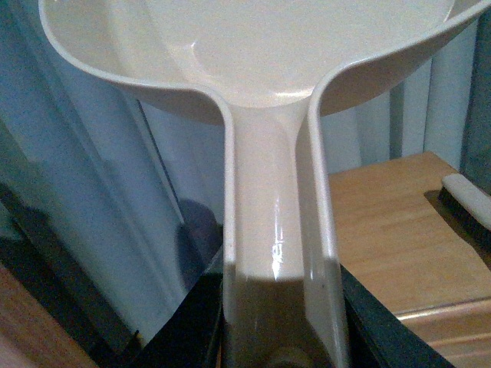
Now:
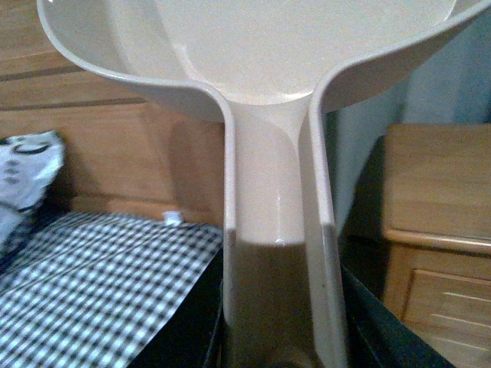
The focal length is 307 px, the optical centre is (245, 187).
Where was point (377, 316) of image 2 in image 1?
on the gripper
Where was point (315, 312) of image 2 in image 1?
on the gripper
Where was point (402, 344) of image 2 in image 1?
on the gripper
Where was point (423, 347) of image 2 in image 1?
on the gripper
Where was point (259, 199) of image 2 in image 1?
moved
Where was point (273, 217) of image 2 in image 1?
moved
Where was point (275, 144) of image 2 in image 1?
moved
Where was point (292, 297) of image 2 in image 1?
on the gripper
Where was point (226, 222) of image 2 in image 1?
moved
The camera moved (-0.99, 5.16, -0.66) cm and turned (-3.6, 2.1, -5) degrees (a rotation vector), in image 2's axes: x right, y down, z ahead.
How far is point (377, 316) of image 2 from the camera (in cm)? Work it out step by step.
Match in image 1: it moves with the camera, so can't triangulate
Estimated depth ~ 7.1 cm
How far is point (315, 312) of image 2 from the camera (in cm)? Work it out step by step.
Match in image 1: it moves with the camera, so can't triangulate
Estimated depth ~ 8.1 cm
